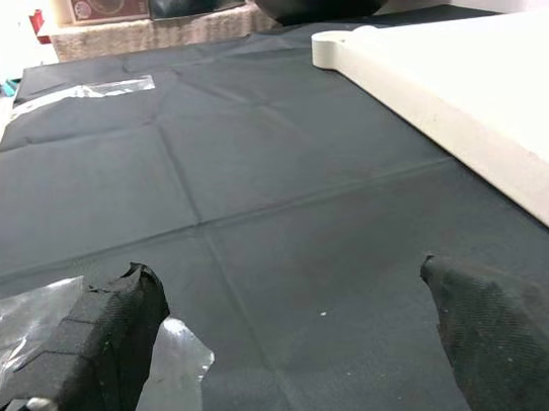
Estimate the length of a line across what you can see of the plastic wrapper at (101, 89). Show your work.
Actual size ≈ 17.3 cm
Opposite edges: (13, 109), (152, 79)
Apparent size = √((152 - 13)² + (109 - 79)²) = 142 px
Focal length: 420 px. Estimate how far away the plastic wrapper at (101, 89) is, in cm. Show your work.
Depth = focal length × actual size / apparent size = 420 × 17.3 / 142 = 51.2 cm
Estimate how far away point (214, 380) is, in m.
0.18
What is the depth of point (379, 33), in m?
0.51
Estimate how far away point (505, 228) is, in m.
0.26
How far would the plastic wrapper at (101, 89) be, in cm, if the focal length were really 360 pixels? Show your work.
Depth = focal length × actual size / apparent size = 360 × 17.3 / 142 = 43.9 cm
